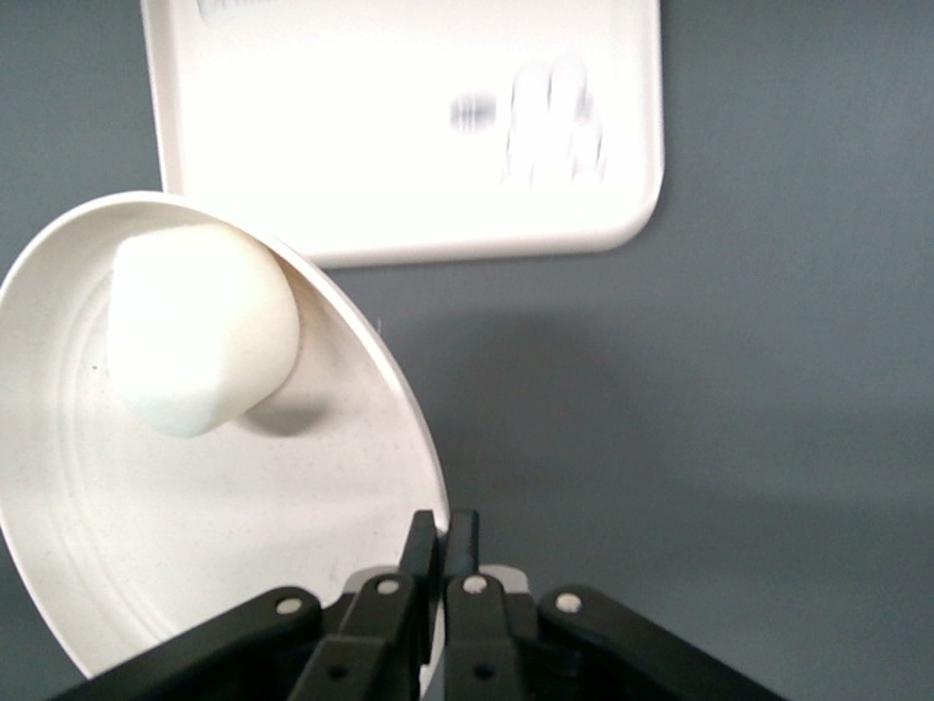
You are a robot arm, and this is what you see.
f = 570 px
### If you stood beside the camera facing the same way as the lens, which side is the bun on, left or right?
left

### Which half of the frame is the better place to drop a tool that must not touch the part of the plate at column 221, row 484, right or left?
right

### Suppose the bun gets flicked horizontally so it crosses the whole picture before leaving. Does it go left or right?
right

